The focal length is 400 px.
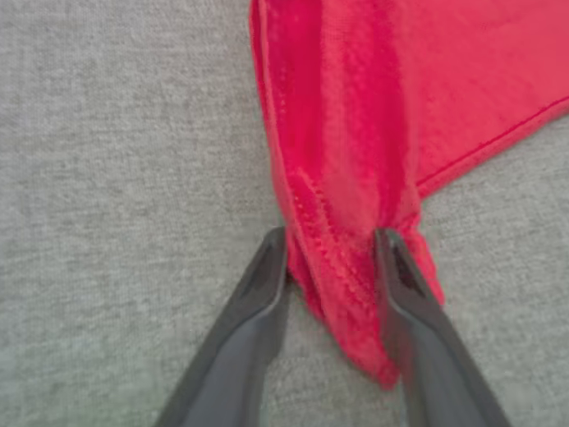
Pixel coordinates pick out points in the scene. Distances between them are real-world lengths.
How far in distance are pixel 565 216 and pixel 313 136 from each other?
74mm

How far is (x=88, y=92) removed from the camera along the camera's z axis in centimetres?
10.6

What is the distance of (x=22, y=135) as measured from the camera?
10.0 cm

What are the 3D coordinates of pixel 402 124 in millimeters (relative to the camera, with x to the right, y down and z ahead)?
(32, -24, 103)

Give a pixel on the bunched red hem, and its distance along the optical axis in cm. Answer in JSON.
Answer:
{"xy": [353, 183], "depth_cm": 10.0}

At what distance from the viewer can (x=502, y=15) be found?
0.427ft

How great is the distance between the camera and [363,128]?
0.10 metres

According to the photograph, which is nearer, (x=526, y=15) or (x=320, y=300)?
(x=320, y=300)

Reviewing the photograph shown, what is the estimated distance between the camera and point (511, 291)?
0.10 metres

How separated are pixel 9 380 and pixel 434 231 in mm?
98

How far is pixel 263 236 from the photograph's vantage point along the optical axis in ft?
0.31

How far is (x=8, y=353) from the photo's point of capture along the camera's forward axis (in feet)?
0.27

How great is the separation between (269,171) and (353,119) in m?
0.03

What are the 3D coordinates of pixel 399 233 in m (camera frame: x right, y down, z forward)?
(0.029, 0.005, 0.098)

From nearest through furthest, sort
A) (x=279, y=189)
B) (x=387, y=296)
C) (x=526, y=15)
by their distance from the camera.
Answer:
1. (x=387, y=296)
2. (x=279, y=189)
3. (x=526, y=15)

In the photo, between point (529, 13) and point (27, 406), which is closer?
point (27, 406)

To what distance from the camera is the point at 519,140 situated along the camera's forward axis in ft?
0.37

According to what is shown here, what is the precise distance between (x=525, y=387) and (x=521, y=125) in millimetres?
72
